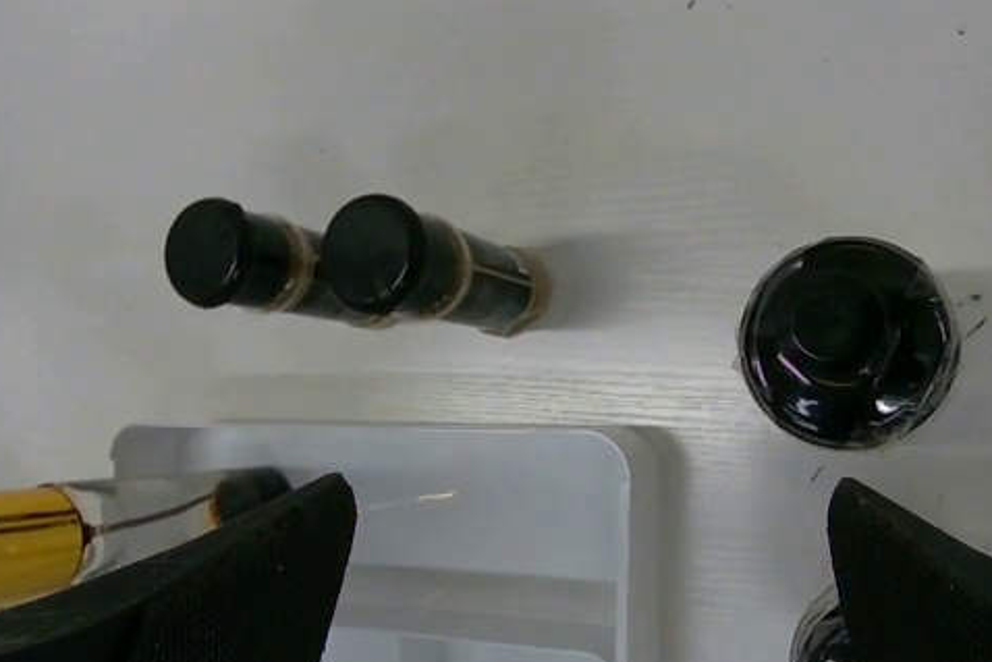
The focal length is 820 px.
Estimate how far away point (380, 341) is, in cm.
39.2
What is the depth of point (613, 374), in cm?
35.2
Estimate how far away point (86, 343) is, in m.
0.46
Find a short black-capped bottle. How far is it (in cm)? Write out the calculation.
Position in the image: (391, 260)
Opposite edges: (427, 318), (442, 222)
Apparent size = sqrt((442 - 427)^2 + (318 - 222)^2) = 97 px
Actual size: about 3.4 cm
Distance = focal length * actual size / apparent size = 820 * 3.4 / 97 = 28.7 cm
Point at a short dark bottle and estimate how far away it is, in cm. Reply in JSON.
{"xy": [847, 331], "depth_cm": 18.3}
